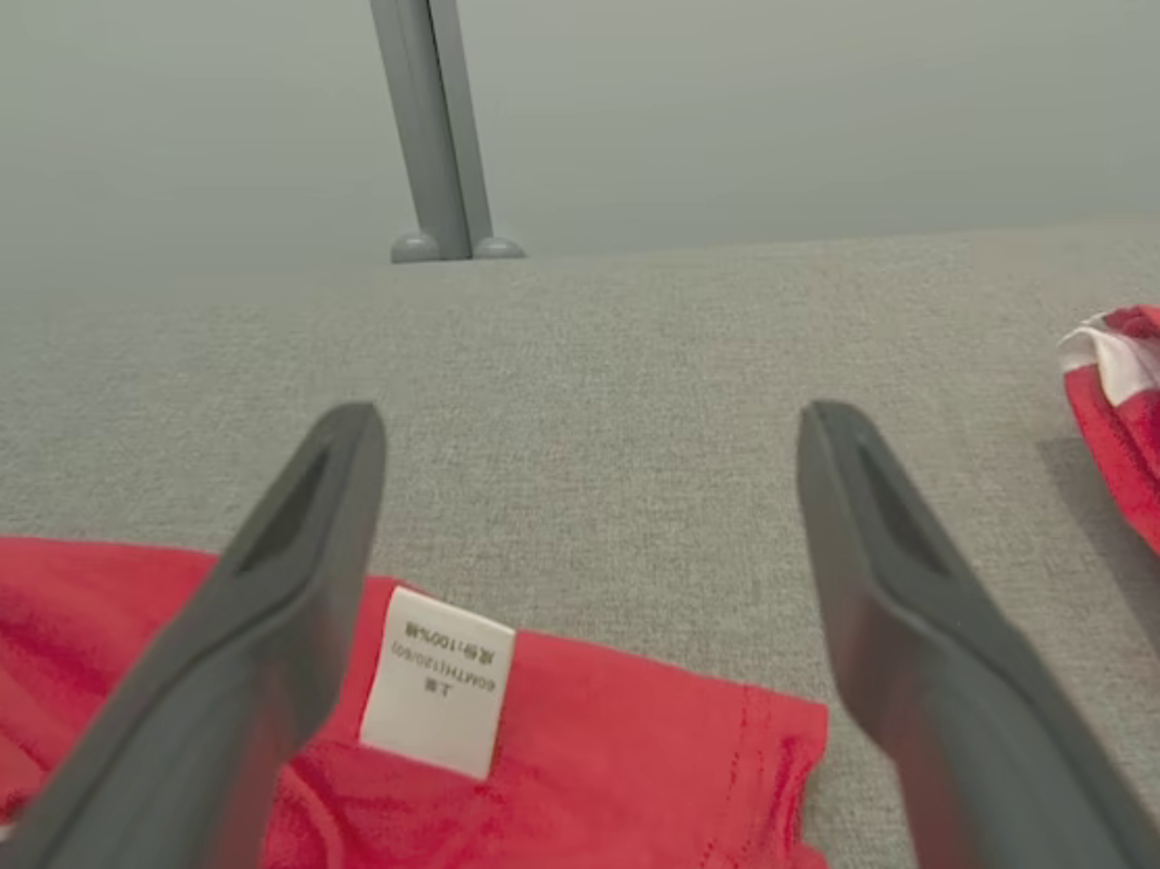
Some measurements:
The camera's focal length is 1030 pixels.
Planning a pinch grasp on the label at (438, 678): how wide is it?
2.4 cm.

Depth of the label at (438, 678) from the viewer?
18.6 cm.

